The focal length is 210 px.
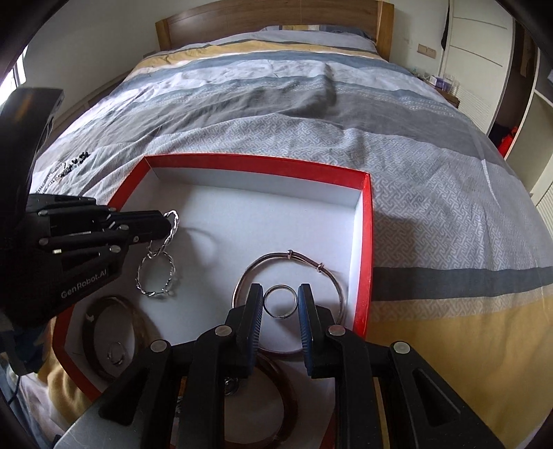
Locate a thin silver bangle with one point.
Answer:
[286,257]

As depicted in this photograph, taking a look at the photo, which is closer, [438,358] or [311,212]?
[438,358]

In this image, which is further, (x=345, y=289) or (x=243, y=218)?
(x=243, y=218)

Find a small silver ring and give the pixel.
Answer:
[280,300]

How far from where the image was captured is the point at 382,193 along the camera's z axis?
166mm

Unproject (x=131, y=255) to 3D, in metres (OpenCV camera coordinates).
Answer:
(-0.130, 0.017, 0.151)

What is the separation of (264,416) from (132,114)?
23.88 inches

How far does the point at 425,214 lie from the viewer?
15.0 cm

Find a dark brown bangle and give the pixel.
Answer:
(114, 338)

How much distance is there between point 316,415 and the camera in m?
0.087

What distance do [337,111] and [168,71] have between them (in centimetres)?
108.9

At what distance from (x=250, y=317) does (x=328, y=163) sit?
0.485ft

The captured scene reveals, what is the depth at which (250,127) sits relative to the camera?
0.726 feet

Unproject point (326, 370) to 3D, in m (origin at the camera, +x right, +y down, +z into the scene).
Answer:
(0.016, 0.048, 0.064)

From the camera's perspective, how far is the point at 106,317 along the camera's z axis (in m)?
0.121

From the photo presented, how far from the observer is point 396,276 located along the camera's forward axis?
12.5cm

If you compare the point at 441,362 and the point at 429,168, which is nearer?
the point at 441,362

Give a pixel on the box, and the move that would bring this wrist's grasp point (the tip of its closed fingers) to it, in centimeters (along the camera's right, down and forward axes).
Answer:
[255, 160], offset (-2.0, -9.1, 1.9)

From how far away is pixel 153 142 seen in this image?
0.252 meters

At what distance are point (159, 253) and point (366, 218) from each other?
152 mm

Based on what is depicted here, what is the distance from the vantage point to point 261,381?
0.103 m
